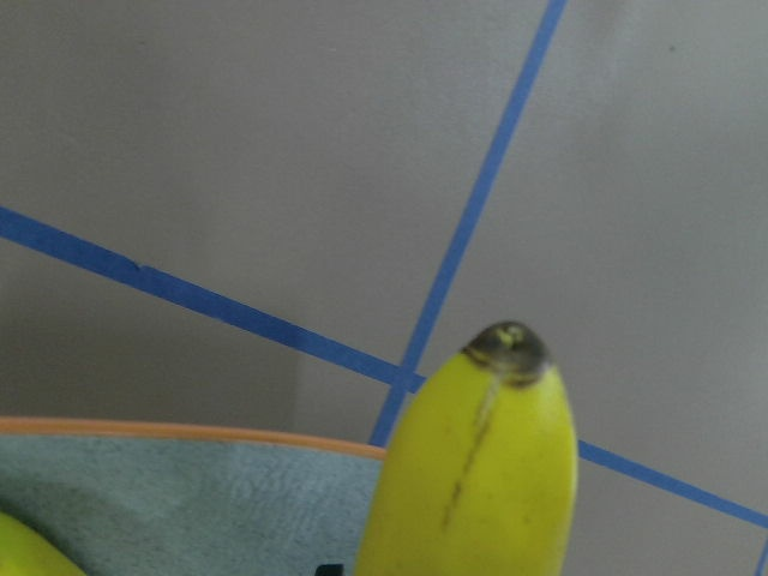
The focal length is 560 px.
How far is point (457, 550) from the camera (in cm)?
12.7
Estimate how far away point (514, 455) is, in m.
0.132
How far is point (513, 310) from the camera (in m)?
0.311
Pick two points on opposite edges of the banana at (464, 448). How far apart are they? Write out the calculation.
Real size ≈ 4.8 cm
Endpoints: (389, 448), (576, 448)
Size in the image = 576 − 389 = 187 px
